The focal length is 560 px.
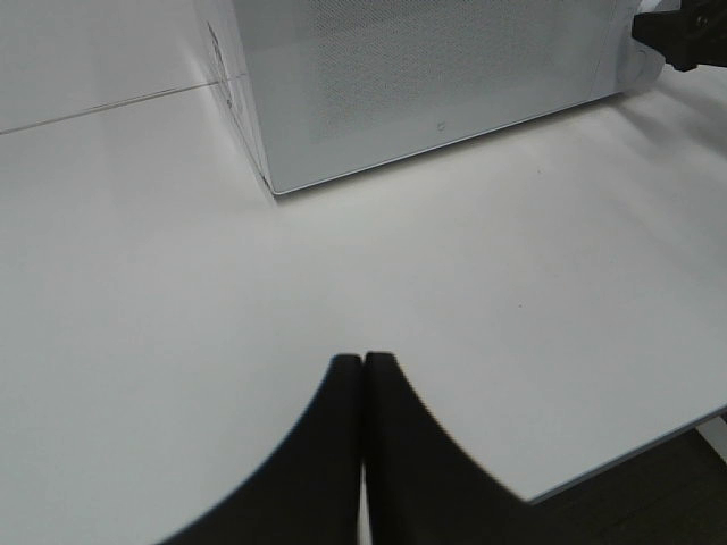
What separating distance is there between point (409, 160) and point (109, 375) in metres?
0.278

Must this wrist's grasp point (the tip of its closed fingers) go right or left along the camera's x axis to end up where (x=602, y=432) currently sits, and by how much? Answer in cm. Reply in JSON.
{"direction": "right", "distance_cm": 13.2}

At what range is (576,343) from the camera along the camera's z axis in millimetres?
347

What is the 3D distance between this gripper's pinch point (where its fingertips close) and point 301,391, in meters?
0.219

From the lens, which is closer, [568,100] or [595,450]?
[595,450]

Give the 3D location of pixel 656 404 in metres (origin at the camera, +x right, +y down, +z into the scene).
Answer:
(0.166, 0.088, 0.318)

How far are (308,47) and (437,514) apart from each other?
34.8cm

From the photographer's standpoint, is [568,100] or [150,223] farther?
[568,100]

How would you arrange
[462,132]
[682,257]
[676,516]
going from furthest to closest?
[676,516] → [462,132] → [682,257]

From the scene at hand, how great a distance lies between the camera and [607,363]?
1.105 feet

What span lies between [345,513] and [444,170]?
41.5 centimetres

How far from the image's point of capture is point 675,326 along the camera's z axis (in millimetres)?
354

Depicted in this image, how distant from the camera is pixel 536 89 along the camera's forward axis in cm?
46.9

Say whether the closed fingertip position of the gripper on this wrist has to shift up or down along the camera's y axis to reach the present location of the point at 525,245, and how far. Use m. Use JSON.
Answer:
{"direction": "up", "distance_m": 0.033}

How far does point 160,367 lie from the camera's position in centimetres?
34.5

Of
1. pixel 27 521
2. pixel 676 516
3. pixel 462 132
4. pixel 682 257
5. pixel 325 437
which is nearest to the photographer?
pixel 325 437

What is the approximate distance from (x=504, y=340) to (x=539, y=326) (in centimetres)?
2.5

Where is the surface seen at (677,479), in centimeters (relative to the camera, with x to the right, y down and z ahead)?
(58.4, 42.8, 104.4)

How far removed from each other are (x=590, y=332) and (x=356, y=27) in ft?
0.811

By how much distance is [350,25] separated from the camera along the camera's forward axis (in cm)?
37.0

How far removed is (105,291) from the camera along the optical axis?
0.388 meters

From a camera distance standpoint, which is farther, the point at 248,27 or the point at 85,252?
the point at 85,252

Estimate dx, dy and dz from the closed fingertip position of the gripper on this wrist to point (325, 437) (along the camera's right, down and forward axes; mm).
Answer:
(-5, -3, -37)

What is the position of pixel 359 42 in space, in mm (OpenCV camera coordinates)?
(-1, -139, 380)

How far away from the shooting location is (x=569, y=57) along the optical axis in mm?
460

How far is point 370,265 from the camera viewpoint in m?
0.395

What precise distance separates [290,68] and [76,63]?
35.0cm
